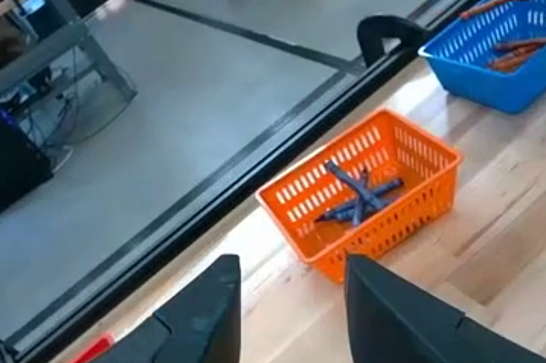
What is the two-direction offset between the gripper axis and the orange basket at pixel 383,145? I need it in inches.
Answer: 4.6 in to the right / 2.6 in down
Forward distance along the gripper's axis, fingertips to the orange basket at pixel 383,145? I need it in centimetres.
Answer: 37.8 cm
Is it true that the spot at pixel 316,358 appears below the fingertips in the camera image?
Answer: yes
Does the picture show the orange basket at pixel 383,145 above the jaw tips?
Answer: yes
